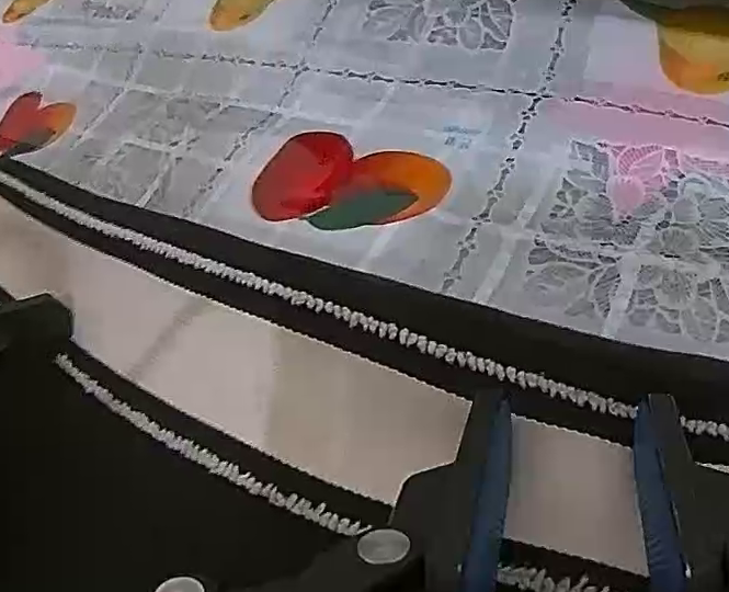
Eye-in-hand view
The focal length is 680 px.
Is the surface at <385, 463> more than 10 cm from where the picture was taken? (yes/no)
Answer: Yes
Depth of the surface at <673, 24> from the viewer?
Answer: About 24.4 cm
From where the camera stands, is the surface at <164, 60> or the surface at <70, 445> closer?
Answer: The surface at <70, 445>
